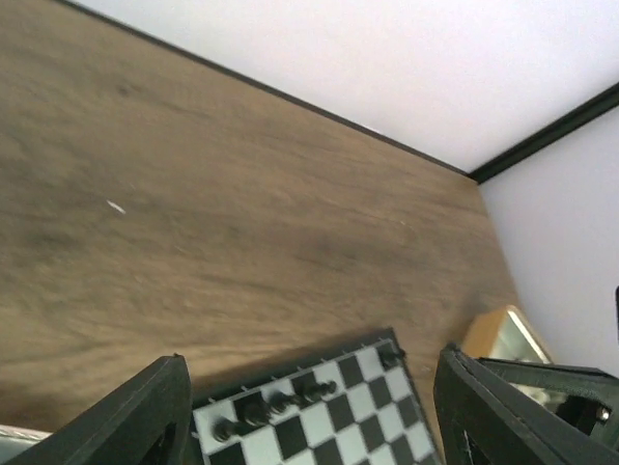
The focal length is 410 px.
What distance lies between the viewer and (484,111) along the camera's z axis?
2.466 ft

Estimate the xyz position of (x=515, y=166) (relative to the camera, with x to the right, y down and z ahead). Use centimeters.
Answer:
(45.4, -14.5, 88.5)

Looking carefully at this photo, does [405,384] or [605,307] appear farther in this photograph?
[605,307]

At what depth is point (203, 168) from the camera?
17.89 inches

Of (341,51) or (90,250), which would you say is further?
(341,51)

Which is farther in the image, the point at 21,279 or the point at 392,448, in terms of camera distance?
the point at 392,448

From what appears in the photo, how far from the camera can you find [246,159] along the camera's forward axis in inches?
19.73

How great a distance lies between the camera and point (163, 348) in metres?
0.344

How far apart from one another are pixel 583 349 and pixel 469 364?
0.811m

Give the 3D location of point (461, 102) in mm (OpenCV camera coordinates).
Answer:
(272, -232, 718)

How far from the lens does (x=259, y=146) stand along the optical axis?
0.525 m

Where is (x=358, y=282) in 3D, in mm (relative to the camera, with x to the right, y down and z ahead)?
(63, 65, 524)

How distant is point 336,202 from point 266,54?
9.10 inches

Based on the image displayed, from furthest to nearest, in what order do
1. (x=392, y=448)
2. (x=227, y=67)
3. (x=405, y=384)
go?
(x=227, y=67) > (x=405, y=384) > (x=392, y=448)

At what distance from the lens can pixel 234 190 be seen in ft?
1.536

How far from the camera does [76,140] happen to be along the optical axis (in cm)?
37.7

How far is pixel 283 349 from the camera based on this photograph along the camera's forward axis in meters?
0.414

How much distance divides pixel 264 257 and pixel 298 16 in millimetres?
317

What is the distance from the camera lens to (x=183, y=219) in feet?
1.345

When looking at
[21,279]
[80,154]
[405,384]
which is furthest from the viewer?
[405,384]

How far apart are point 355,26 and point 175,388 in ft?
1.851

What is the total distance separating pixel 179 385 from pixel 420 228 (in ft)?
2.039

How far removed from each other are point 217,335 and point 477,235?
0.587 metres
